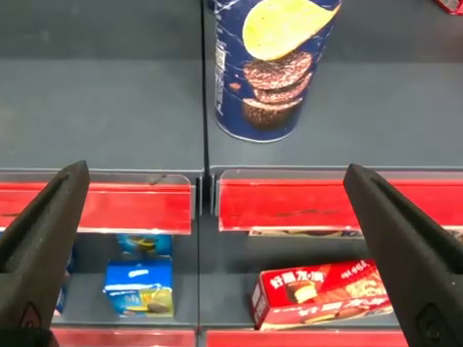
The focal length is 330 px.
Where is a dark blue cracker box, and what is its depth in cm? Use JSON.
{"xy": [139, 280], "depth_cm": 48.0}
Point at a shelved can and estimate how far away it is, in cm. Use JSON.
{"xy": [272, 31], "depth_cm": 20.0}
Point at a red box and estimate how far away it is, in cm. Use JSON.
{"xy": [306, 295], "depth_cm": 49.2}
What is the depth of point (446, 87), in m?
0.306
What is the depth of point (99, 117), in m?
0.277
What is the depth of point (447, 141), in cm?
26.6
